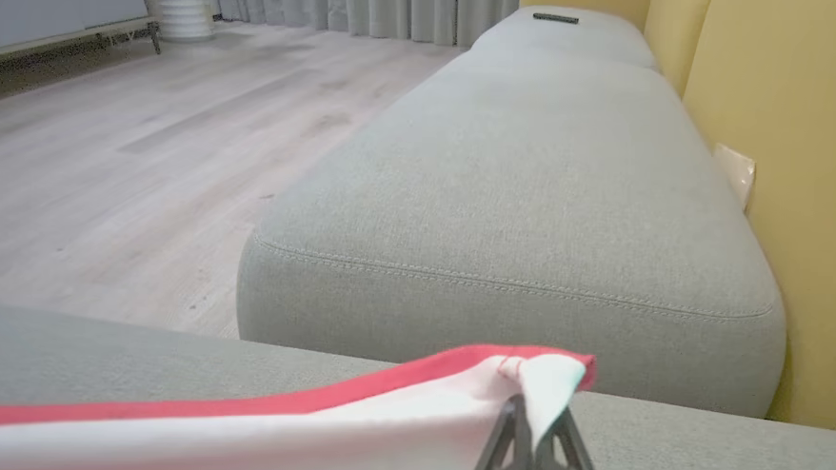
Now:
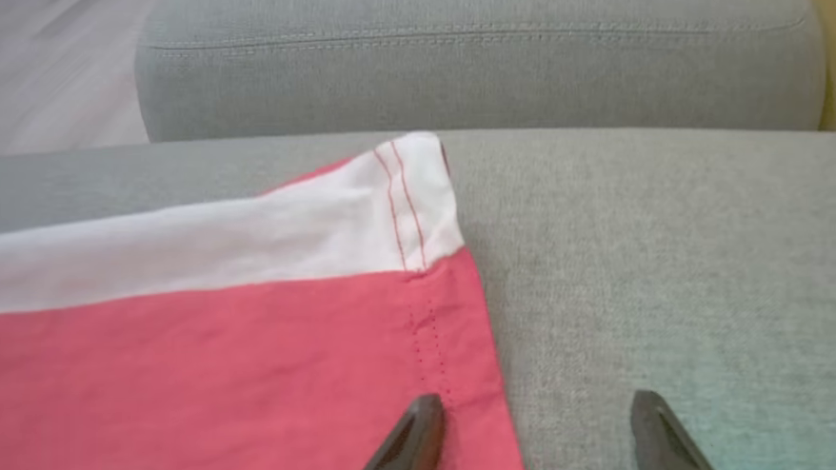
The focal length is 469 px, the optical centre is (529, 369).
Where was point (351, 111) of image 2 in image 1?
[416, 322]
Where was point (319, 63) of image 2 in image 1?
[400, 285]
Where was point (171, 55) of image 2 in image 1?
[282, 254]
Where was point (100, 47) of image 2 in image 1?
[182, 167]
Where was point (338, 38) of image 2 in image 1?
[419, 272]
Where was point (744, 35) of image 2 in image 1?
[724, 319]
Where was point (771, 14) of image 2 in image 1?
[746, 306]
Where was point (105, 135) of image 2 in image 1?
[168, 247]
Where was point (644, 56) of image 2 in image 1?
[648, 323]
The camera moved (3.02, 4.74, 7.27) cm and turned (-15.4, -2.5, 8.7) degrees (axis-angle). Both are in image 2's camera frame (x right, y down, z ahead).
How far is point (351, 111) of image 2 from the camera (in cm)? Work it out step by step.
Match in image 1: (416, 322)
Lens distortion: small
Without the rotation = (416, 322) rotated by (15.4, 2.5, -8.7) degrees = (415, 207)
Parallax in y = 207 - 111 = 96 px
Pixels from centre = 207 - 369 = -162 px
Depth = (focal length * move down - pixels from centre * move ahead) / parallax = (469 * 4.74 - (-162) * 7.27) / 96 = (2223.06 - (-1177.74)) / 96 = 3400.8 / 96 = 35.4 cm
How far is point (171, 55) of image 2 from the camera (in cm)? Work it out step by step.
Match in image 1: (282, 254)
Lens distortion: too large to triangulate
Depth by eye ~ 33.7 cm
